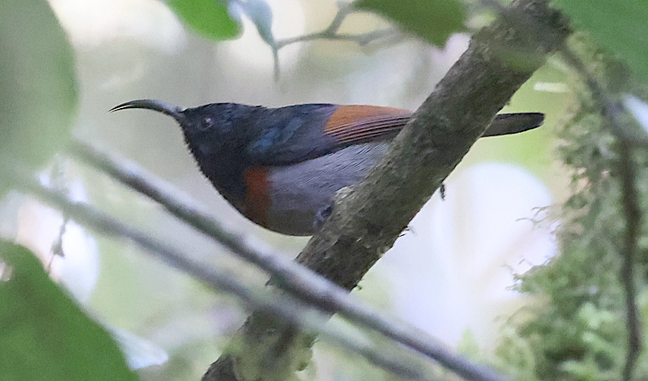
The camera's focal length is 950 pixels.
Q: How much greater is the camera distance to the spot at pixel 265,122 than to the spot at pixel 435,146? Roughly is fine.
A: Approximately 8 cm.
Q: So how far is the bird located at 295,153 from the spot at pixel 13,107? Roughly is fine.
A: Approximately 14 cm.
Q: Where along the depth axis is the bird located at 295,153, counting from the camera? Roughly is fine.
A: Approximately 26 cm.
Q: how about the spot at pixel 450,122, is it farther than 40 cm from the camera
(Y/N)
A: N.
